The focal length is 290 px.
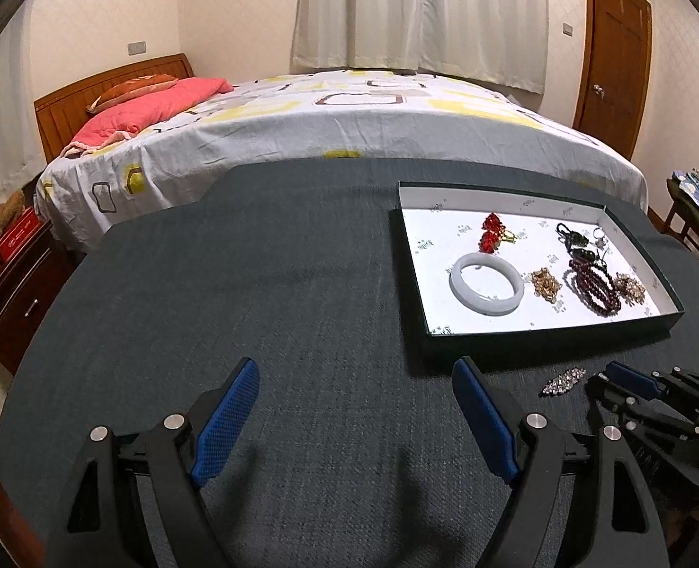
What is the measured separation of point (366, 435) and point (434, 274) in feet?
0.496

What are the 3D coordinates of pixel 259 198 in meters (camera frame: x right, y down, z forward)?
(-0.121, -0.115, 0.371)

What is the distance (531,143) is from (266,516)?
699 millimetres

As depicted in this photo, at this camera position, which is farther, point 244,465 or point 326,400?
point 326,400

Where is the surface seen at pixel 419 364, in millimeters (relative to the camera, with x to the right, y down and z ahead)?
(48, 55, 191)

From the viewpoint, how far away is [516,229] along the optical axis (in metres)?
0.302

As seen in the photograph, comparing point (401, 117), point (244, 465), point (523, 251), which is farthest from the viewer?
point (401, 117)

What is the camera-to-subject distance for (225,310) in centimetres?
23.2

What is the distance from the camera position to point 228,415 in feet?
0.276

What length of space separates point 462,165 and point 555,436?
1.730ft

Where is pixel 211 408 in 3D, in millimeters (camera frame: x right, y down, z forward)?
(-44, 39, 80)

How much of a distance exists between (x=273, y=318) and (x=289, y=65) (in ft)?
6.505

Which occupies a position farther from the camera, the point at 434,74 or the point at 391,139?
the point at 434,74

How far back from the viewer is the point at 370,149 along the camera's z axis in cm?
52.9

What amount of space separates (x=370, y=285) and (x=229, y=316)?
121mm

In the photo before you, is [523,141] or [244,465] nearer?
[244,465]

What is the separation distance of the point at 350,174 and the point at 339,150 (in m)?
0.118

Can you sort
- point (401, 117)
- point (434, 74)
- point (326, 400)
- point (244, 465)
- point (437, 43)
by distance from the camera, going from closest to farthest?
point (244, 465), point (326, 400), point (401, 117), point (437, 43), point (434, 74)

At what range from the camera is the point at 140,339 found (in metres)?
0.209

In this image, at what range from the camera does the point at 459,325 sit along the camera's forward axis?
0.211 meters

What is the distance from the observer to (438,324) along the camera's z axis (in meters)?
0.213

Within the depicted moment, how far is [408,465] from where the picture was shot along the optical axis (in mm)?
143

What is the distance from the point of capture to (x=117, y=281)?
267 millimetres
